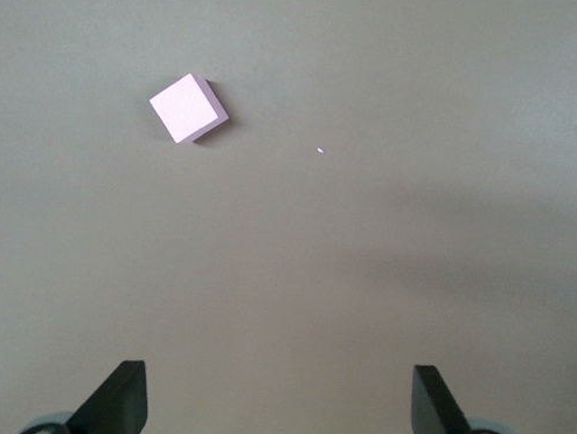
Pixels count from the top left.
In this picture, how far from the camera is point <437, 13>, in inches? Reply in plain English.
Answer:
Point <437, 13> sits 21.5 inches from the camera.
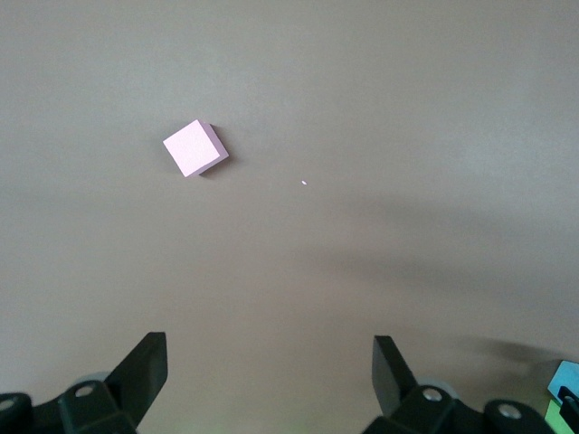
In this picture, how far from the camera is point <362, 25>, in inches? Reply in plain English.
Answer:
Point <362, 25> sits 20.2 inches from the camera.
